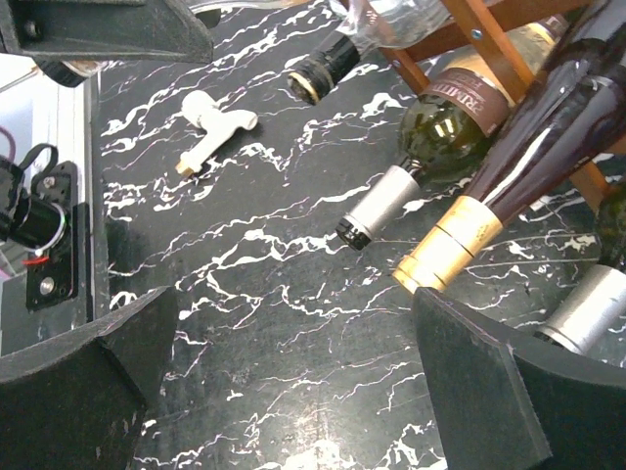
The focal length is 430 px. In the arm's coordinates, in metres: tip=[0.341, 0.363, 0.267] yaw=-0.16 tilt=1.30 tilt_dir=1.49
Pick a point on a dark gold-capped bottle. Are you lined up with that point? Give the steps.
Dark gold-capped bottle: pixel (550, 137)
Spot straight below the gripper: (376, 370)
Gap right in the picture ≈ 0.122 m
Gap up in the picture ≈ 0.099 m
Picture right, in the arm's axes = (cos(yaw), sin(yaw)) = (cos(-0.16), sin(-0.16)) = (0.987, -0.159)
Picture up, in the arm's axes = (-sin(yaw), cos(yaw)) = (0.159, 0.987)
Move = gap right × picture right + gap up × picture up = 0.122 × (0.987, -0.159) + 0.099 × (0.159, 0.987) = (0.136, 0.078) m
New position = tip + move = (0.341, 0.363) + (0.136, 0.078) = (0.477, 0.441) m
Length of the move = √(0.136² + 0.078²) = 0.157 m
Lined up (within 0.02 m)? 0.157 ≥ 0.02, so no
